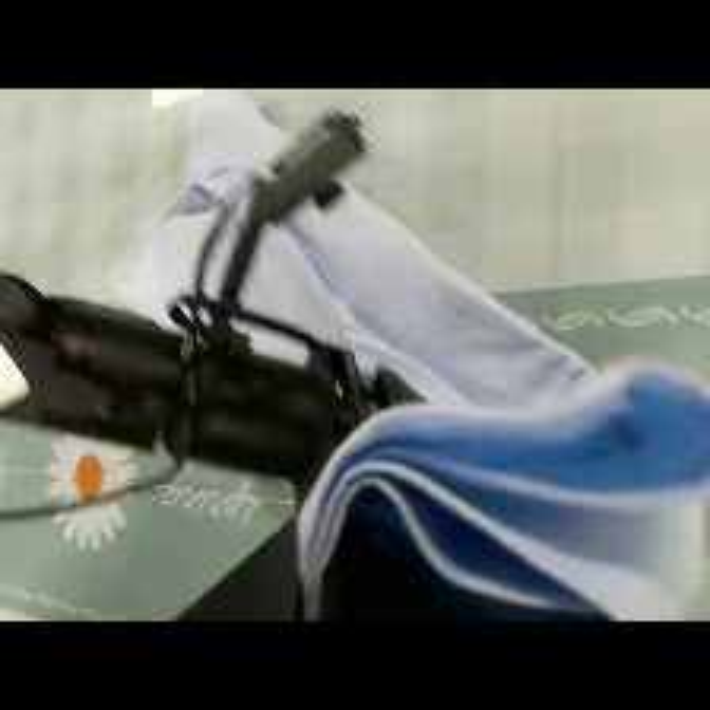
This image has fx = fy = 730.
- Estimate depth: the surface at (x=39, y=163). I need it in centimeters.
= 71.1
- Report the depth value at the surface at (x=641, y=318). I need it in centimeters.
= 37.9
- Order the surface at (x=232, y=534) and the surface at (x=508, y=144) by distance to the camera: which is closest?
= surface at (x=508, y=144)
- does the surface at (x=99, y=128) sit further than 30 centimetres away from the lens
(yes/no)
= yes
